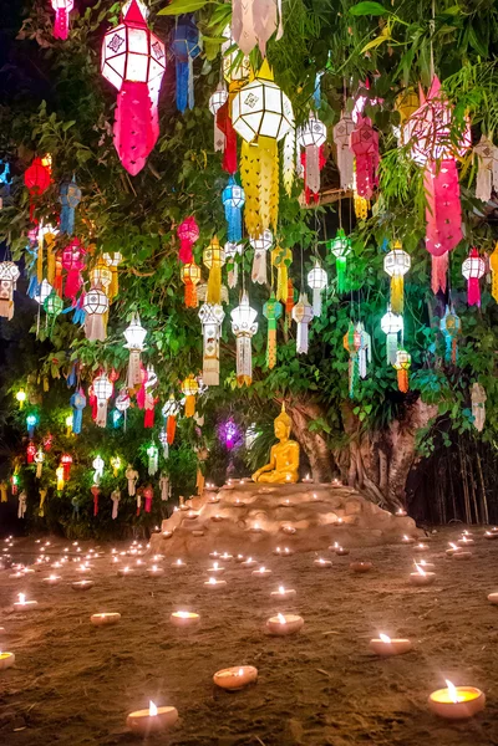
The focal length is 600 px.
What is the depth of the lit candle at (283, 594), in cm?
362.7
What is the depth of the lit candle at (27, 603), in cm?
386.7
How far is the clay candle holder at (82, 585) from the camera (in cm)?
453.1
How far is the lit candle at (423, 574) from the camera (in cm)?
379.9
